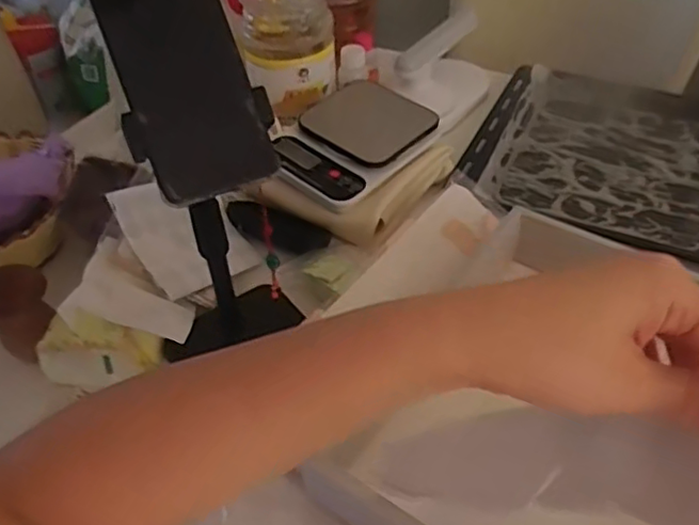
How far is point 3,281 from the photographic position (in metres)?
0.536

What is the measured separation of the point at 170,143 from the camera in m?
0.381

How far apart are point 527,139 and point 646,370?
577 mm

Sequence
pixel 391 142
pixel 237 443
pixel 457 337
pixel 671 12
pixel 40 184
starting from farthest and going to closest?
pixel 671 12
pixel 391 142
pixel 40 184
pixel 237 443
pixel 457 337

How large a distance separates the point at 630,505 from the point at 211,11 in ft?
1.200

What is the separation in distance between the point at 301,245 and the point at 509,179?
0.245 meters

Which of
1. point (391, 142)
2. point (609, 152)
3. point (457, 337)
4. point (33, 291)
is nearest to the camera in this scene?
point (457, 337)

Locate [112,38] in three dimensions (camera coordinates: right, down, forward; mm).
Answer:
(-135, -127, 372)

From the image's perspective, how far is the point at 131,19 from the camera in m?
0.375

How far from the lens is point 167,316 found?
554 millimetres

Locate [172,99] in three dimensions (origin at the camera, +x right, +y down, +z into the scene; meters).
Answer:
(-0.105, -0.096, 0.384)

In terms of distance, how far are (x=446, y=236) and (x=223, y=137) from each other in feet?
0.999

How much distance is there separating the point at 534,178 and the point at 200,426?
0.557 metres

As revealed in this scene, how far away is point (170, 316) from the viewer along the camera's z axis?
0.556 meters

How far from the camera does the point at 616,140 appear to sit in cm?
78.4

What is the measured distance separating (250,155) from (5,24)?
1094 millimetres

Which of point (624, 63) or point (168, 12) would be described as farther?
point (624, 63)

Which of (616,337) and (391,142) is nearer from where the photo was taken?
(616,337)

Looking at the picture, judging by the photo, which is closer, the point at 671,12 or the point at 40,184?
the point at 40,184

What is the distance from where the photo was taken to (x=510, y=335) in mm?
242

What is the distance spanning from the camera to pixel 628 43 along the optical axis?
3.956ft

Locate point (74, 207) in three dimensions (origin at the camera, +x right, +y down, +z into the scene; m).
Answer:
(-0.277, -0.055, 0.640)

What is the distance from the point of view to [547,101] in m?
0.842
